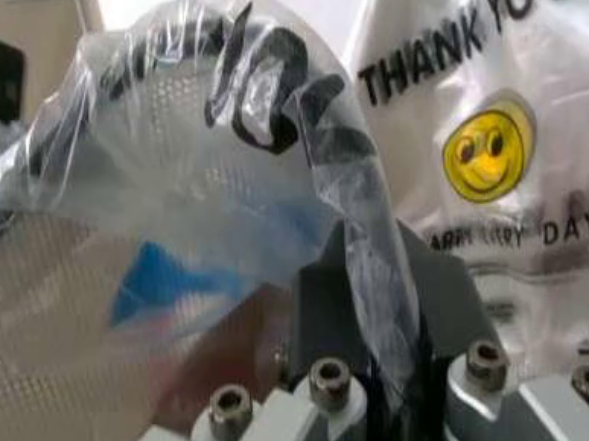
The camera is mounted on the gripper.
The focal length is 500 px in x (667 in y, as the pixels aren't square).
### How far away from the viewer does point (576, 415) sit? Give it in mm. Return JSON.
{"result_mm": 75}

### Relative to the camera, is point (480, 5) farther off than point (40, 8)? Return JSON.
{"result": false}

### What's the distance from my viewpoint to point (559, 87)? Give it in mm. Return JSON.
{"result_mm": 345}

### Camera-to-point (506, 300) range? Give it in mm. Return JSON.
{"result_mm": 452}

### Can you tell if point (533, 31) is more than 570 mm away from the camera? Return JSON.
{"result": false}

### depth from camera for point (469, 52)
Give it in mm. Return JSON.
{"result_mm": 442}

